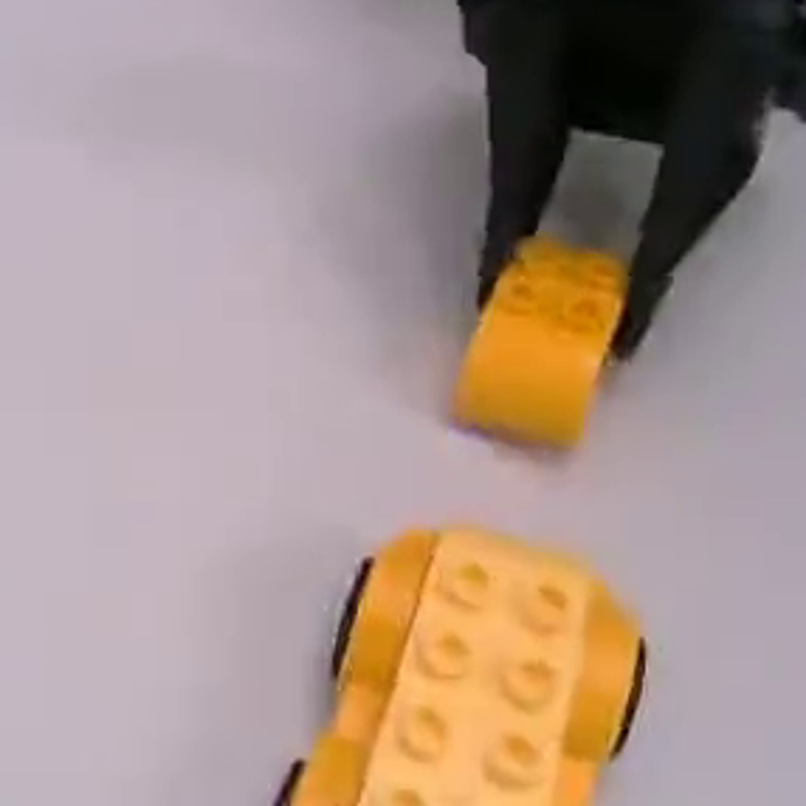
how wide would u say the studded yellow block @ column 534, row 362 is
a: 2.3in
b: 0.7in
c: 0.4in
d: 1.3in
d
How long is the studded yellow block @ column 534, row 362 in reality?
a: 3.8in
b: 2.0in
b
